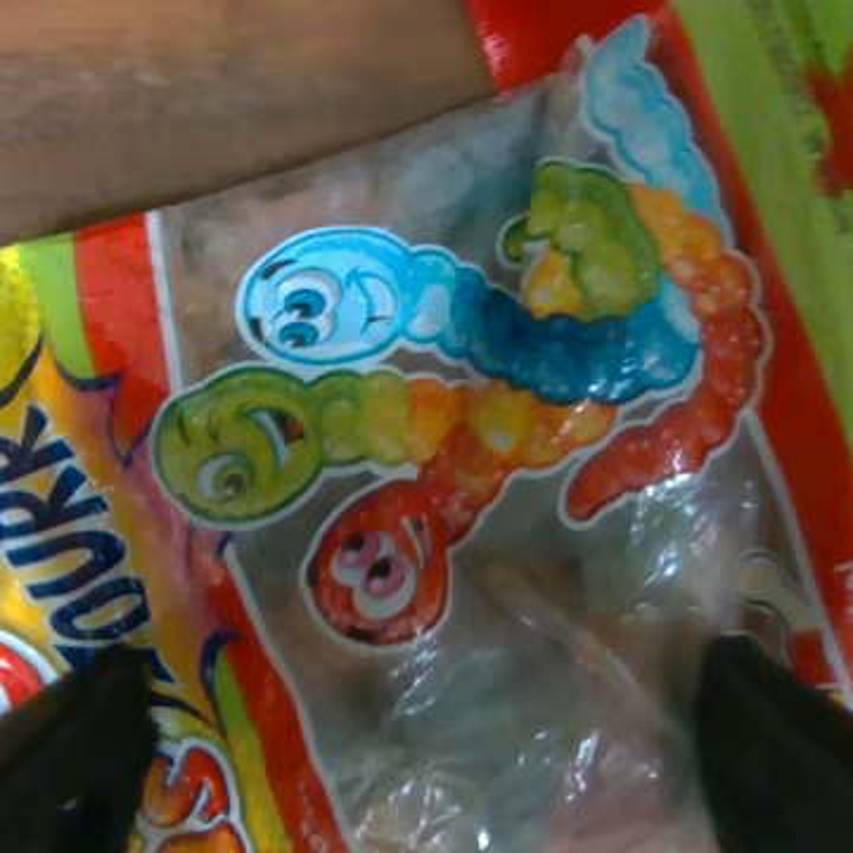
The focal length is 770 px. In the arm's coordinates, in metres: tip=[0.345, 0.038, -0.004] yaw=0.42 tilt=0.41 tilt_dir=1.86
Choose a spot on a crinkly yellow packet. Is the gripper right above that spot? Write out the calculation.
Crinkly yellow packet: pixel (598, 370)
Going straight down, the gripper lands at: (408, 705)
Gap right in the picture: about 0.023 m
Gap up in the picture: about 0.041 m
Picture right, in the arm's axes = (cos(yaw), sin(yaw)) = (cos(0.42), sin(0.42)) = (0.913, 0.408)
Picture up, in the arm's axes = (-sin(yaw), cos(yaw)) = (-0.408, 0.913)
Move = gap right * picture right + gap up * picture up = 0.023 * (0.913, 0.408) + 0.041 * (-0.408, 0.913) = (0.004, 0.047) m
Goal = tip + move = (0.345, 0.038) + (0.004, 0.047) = (0.349, 0.085) m
Length of the move = sqrt(0.004^2 + 0.047^2) = 0.047 m
Lined up (within 0.02 m)? 0.047 >= 0.02, so no
